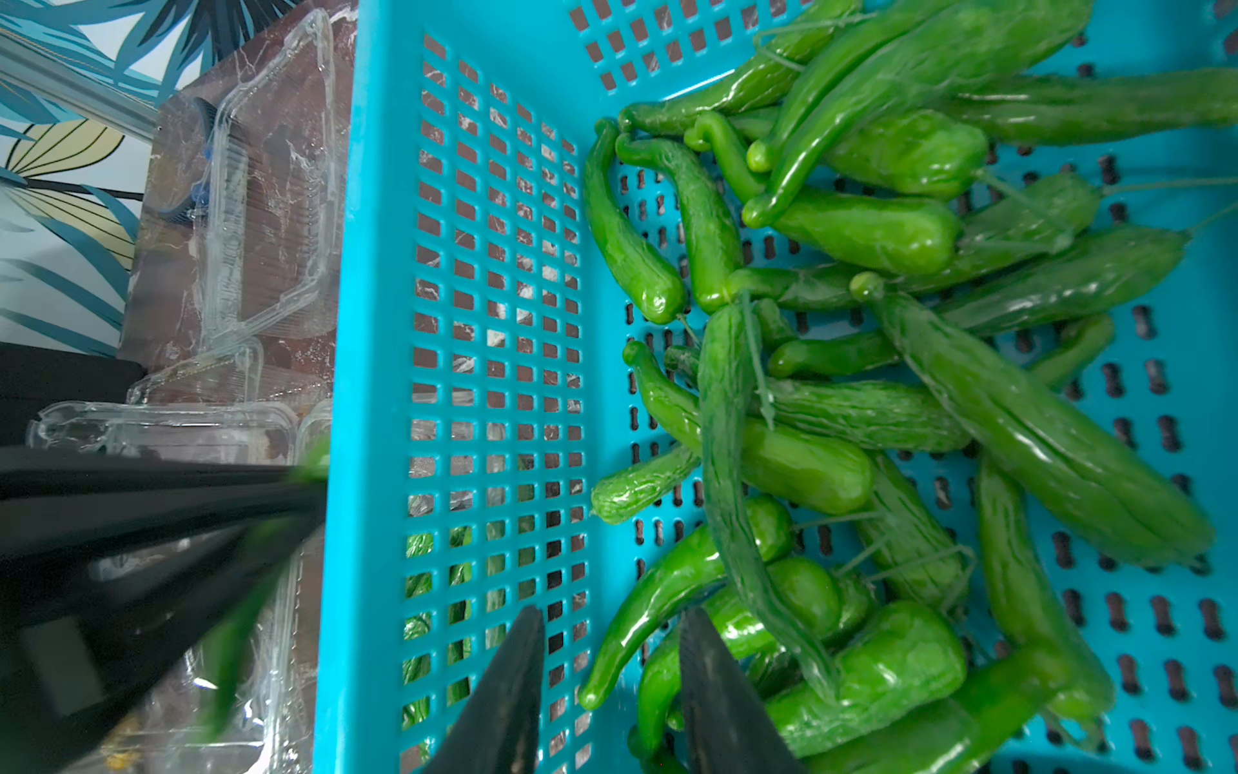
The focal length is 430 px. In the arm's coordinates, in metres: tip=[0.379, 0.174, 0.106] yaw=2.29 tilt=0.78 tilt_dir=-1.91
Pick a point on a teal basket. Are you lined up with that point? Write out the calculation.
Teal basket: at (487, 202)
Spot straight below the gripper: (694, 570)
Offset right in the picture ~ -0.067 m
Offset up in the picture ~ 0.128 m
Picture right, in the arm's axes = (cos(yaw), sin(yaw)) = (cos(2.29), sin(2.29)) = (-0.659, 0.752)
Picture up, in the arm's axes = (-sin(yaw), cos(yaw)) = (-0.752, -0.659)
Move = offset right * picture right + offset up * picture up = -0.067 * (-0.659, 0.752) + 0.128 * (-0.752, -0.659) = (-0.052, -0.135) m
Goal = tip + move = (0.379, 0.174) + (-0.052, -0.135) = (0.327, 0.039) m
Distance to move = sqrt((-0.052)**2 + (-0.135)**2) = 0.145 m
Lined up (within 0.02 m)? 0.145 >= 0.02, so no
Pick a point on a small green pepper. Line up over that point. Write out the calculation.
Small green pepper: at (1098, 487)
Spot straight below the gripper: (694, 570)
Offset right in the picture ~ 0.104 m
Offset up in the picture ~ 0.030 m
Picture right, in the arm's axes = (cos(yaw), sin(yaw)) = (cos(2.29), sin(2.29)) = (-0.659, 0.752)
Picture up, in the arm's axes = (-sin(yaw), cos(yaw)) = (-0.752, -0.659)
Move = offset right * picture right + offset up * picture up = 0.104 * (-0.659, 0.752) + 0.030 * (-0.752, -0.659) = (-0.091, 0.058) m
Goal = tip + move = (0.379, 0.174) + (-0.091, 0.058) = (0.288, 0.232) m
Distance to move = sqrt((-0.091)**2 + 0.058**2) = 0.108 m
Lined up already (within 0.02 m)? 0.108 >= 0.02, so no
